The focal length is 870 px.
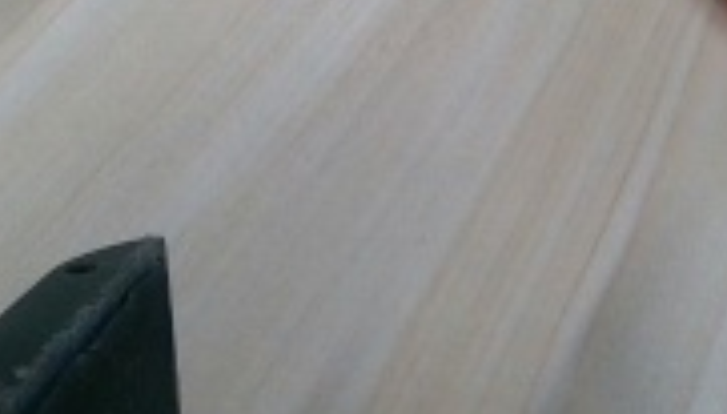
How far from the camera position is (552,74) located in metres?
0.160

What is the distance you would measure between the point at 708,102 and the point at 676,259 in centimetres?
3.4

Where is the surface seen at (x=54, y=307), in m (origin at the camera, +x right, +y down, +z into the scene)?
(-0.028, 0.009, 0.081)

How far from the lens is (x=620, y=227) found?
14.7 cm

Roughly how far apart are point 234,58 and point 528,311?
0.069 metres

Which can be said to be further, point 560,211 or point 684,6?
point 684,6

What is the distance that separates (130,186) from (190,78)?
0.023 m

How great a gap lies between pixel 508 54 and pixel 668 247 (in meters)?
0.046

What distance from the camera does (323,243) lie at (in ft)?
0.470

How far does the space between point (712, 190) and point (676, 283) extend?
20mm

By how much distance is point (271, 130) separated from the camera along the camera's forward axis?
0.152 meters

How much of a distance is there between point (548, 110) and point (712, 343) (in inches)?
1.97

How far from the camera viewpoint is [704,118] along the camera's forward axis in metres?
0.157

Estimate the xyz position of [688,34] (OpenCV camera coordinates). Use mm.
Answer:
(64, -34, 166)

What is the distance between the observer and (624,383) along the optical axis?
0.134 meters

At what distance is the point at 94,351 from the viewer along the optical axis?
77mm

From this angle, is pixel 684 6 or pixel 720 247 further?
pixel 684 6

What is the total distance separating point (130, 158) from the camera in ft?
0.488

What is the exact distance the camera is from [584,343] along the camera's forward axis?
0.137 meters

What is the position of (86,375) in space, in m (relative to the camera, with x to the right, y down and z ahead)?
(-0.023, 0.014, 0.075)
